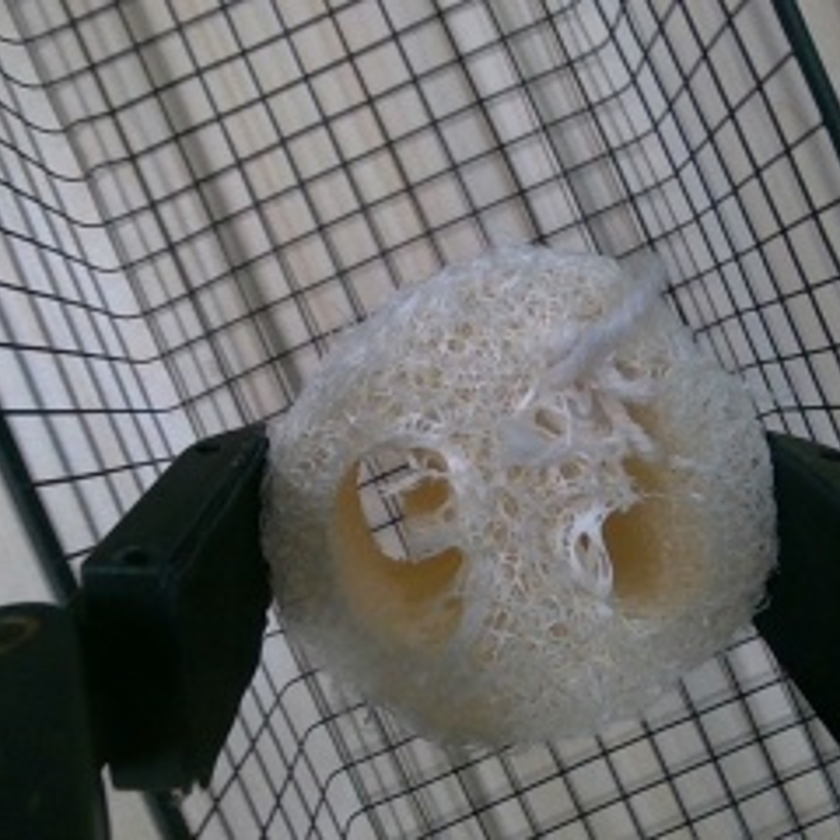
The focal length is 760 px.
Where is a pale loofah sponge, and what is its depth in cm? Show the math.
Position in the image: (519, 418)
Edges: (317, 663), (702, 355)
Size in pixels = sqrt((702 - 317)^2 + (663 - 355)^2) = 493 px
Real size: about 5.6 cm
Depth = focal length * real size / size in pixels = 760 * 5.6 / 493 = 8.6 cm
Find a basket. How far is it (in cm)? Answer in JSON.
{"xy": [180, 173], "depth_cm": 20.1}
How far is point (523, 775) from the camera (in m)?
0.203
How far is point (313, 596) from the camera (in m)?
0.087
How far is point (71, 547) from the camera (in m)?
0.203
